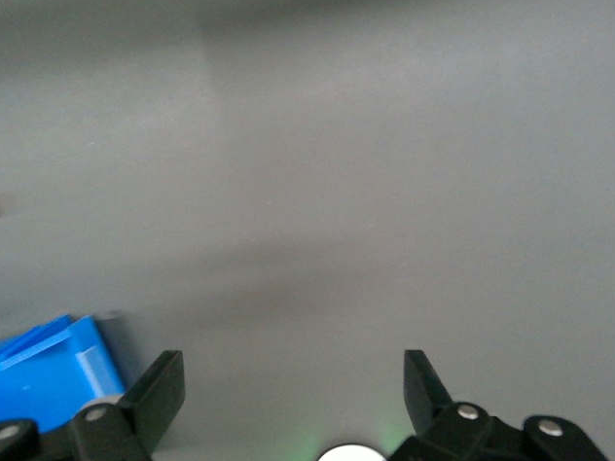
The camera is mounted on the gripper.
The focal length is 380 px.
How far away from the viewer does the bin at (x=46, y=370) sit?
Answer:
67.7cm or so.
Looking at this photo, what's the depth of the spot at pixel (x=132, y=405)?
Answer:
Roughly 11.5cm from the viewpoint.
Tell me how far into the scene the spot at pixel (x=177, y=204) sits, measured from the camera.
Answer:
Depth: 60.6cm.
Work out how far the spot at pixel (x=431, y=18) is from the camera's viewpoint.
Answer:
The camera is 51.7cm from the spot at pixel (x=431, y=18).
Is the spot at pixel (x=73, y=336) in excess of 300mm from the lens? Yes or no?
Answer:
yes
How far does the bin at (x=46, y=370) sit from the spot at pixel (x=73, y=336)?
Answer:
roughly 14.1cm
